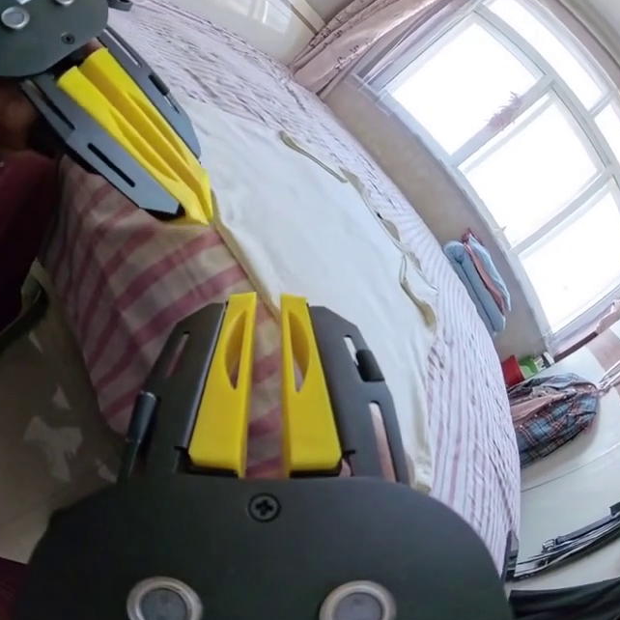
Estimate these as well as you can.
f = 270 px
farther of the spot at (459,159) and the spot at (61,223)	spot at (459,159)
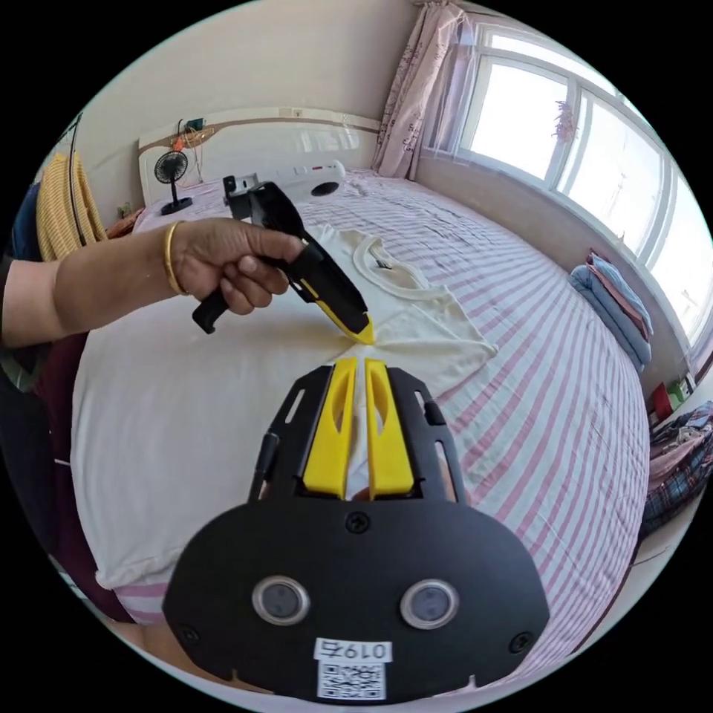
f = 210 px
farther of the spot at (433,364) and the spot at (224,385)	spot at (433,364)
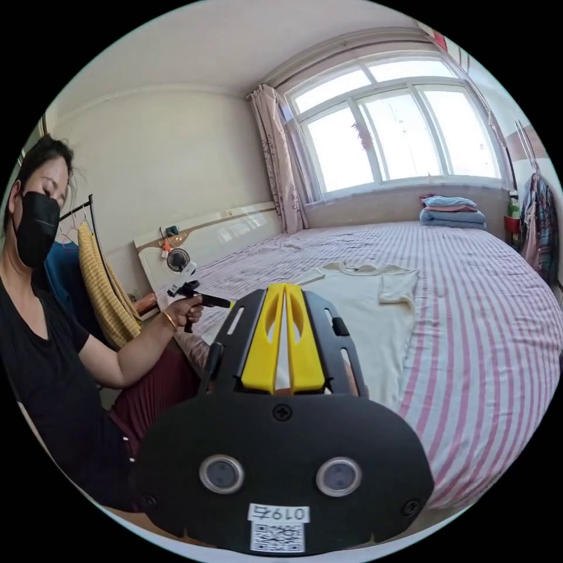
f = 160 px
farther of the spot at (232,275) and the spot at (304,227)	spot at (304,227)
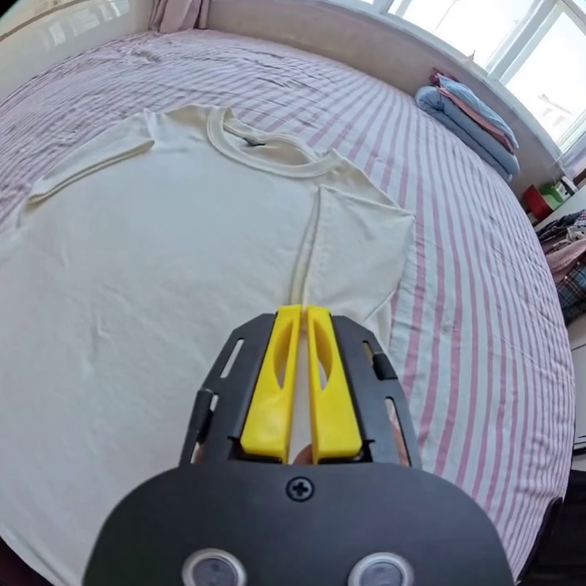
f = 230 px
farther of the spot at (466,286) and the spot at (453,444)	spot at (466,286)
